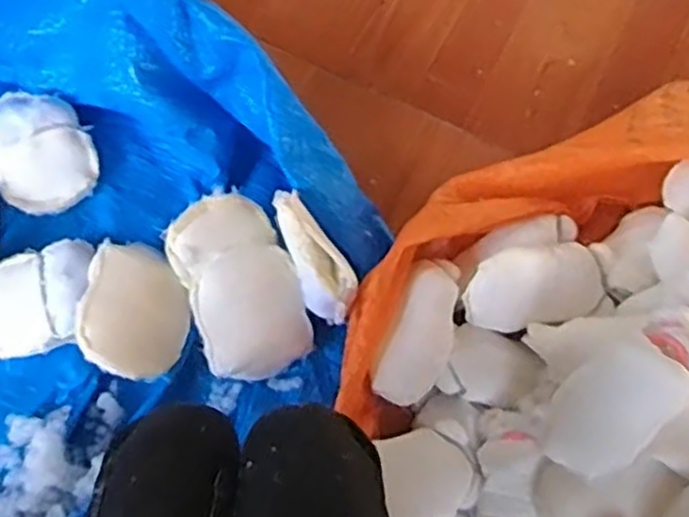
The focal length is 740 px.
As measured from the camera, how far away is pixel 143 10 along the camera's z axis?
989mm

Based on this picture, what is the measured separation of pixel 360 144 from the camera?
45.37 inches

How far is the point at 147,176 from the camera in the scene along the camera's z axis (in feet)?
3.621

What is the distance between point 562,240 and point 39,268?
0.704 meters

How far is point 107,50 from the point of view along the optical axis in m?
1.042

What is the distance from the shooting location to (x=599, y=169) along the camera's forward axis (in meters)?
1.036

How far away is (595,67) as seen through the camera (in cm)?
122.7

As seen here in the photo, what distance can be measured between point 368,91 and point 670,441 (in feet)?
2.191

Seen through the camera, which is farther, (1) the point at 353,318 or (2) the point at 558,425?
(1) the point at 353,318

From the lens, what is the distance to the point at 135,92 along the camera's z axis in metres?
1.037

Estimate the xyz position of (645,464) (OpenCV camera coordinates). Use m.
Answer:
(0.303, 0.208, 0.758)

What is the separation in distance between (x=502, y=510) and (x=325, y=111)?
2.080ft

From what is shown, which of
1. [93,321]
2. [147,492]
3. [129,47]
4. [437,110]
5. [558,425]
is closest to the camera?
[147,492]

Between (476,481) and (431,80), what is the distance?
664 millimetres

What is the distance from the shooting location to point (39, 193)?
1.068m

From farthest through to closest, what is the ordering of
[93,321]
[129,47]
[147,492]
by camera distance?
[129,47] > [93,321] > [147,492]

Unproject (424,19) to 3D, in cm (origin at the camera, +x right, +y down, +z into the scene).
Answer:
(13.6, -40.7, 126.5)

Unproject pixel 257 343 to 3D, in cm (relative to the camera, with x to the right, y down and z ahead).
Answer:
(-11.2, 11.1, 95.5)

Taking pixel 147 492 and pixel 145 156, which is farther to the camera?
pixel 145 156

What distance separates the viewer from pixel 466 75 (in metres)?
1.236

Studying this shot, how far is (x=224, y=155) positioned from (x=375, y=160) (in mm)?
234

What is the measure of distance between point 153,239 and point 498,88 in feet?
2.000

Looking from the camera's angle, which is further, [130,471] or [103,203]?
[103,203]
